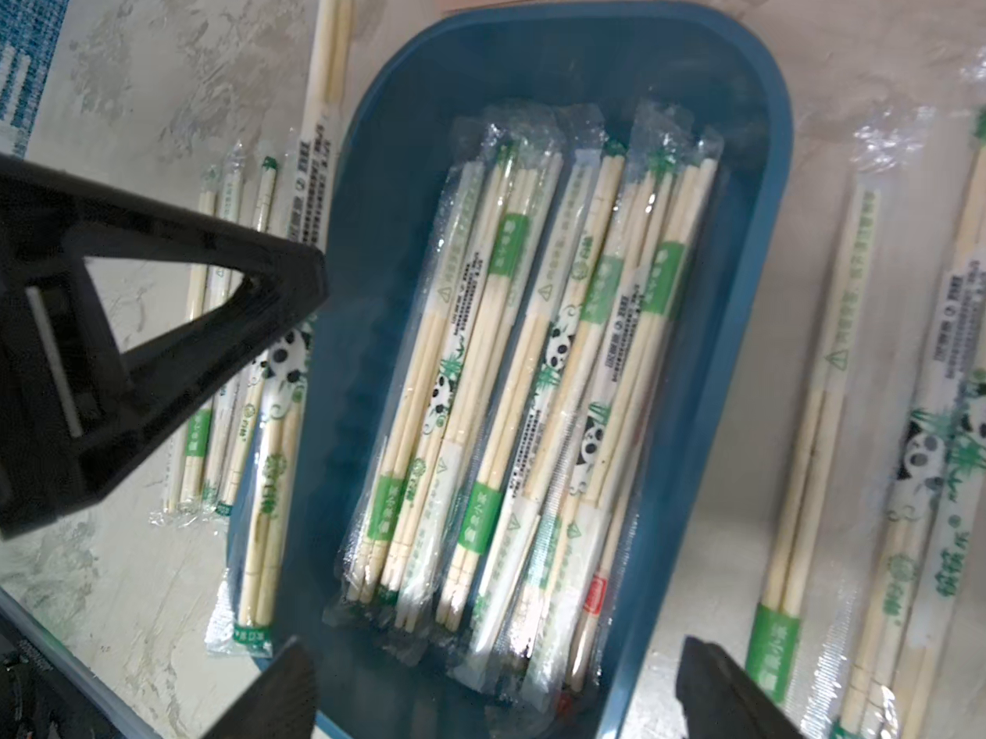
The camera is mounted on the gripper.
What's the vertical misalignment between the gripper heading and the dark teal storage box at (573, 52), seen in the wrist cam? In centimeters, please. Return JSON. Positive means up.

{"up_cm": 10}

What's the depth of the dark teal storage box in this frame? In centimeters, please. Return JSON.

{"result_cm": 19}

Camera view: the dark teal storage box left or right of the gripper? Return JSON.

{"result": "right"}

